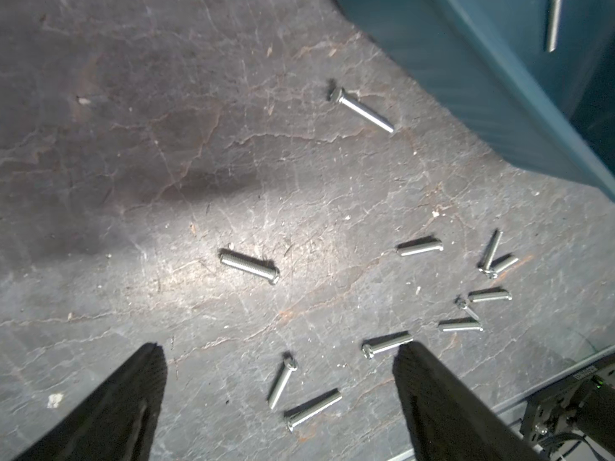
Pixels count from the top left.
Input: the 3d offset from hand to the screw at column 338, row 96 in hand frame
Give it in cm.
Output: 3.0 centimetres to the right, 6.9 centimetres up, 8.1 centimetres forward
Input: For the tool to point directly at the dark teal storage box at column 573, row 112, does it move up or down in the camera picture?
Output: up
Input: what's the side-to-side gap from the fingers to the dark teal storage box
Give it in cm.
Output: 21.5 centimetres to the right
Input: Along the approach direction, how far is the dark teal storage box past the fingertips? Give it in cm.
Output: 14.6 centimetres
